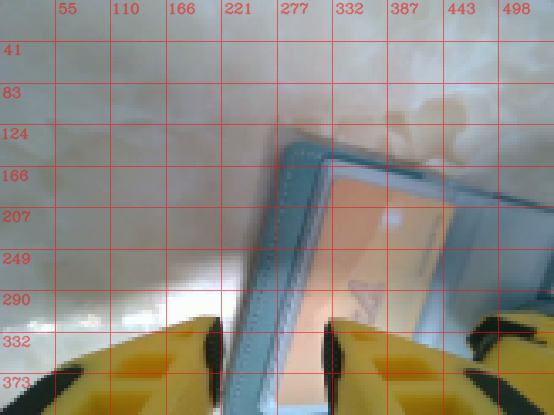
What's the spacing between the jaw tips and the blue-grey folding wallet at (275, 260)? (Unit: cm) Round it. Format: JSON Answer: {"result_cm": 3}
